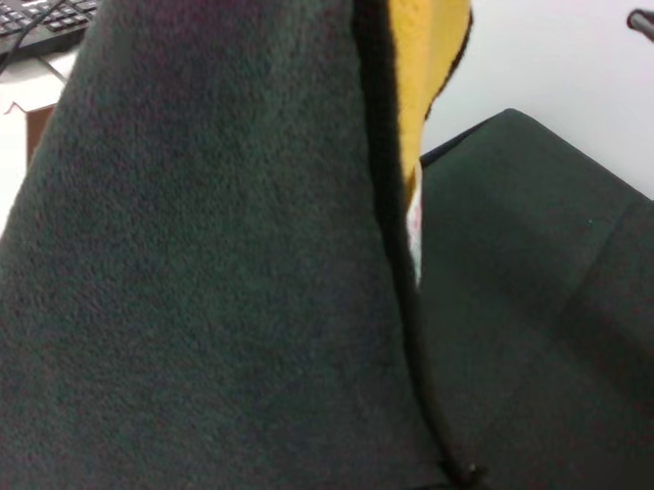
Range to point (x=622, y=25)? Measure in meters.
~0.577m
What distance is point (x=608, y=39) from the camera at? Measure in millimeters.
~588mm
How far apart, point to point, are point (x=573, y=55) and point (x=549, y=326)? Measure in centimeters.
~31.3cm
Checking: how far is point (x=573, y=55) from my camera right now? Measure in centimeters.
~61.7cm
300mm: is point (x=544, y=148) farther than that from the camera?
yes
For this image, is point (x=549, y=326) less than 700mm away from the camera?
yes
